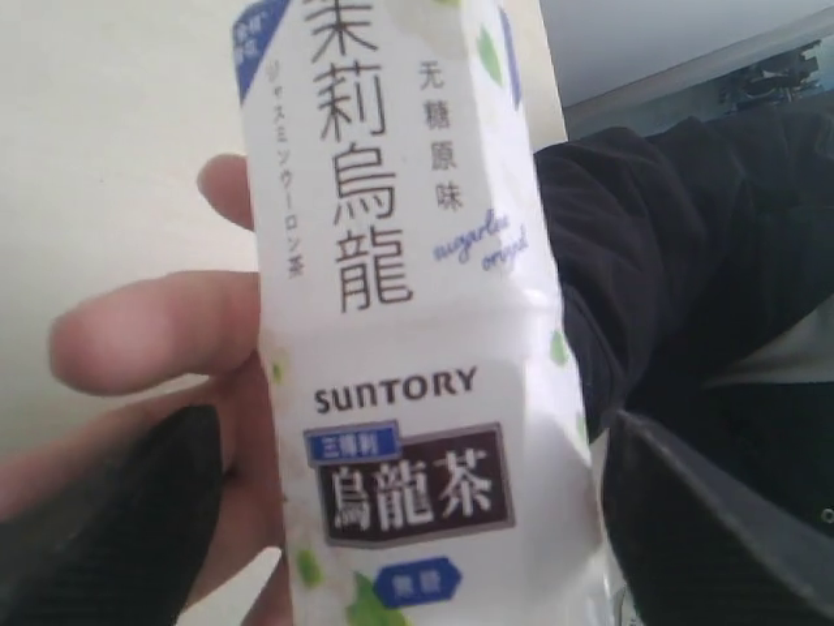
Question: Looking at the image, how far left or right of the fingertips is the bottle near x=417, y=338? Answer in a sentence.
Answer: The lateral offset of the bottle near x=417, y=338 from the gripper fingertips is 0.1cm left.

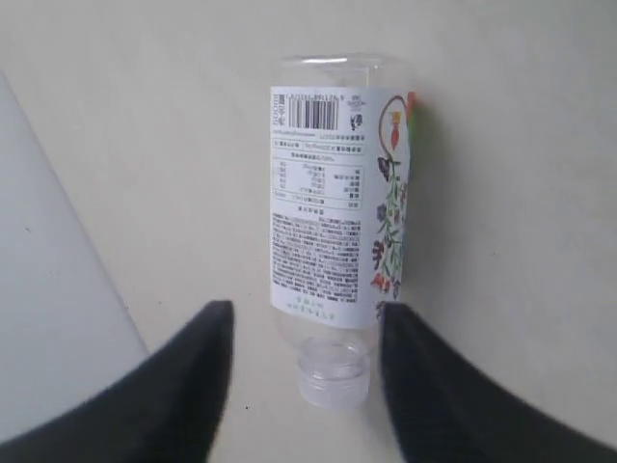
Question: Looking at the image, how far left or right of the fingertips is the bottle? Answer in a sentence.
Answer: The lateral offset of the bottle from the gripper fingertips is 1.2cm right.

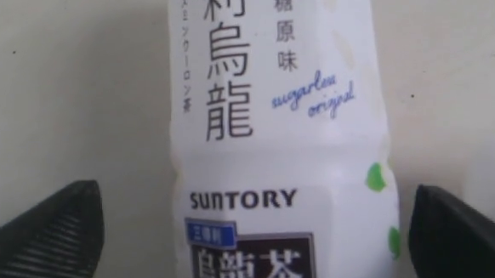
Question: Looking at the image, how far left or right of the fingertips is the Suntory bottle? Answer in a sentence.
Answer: The lateral offset of the Suntory bottle from the gripper fingertips is 0.3cm right.

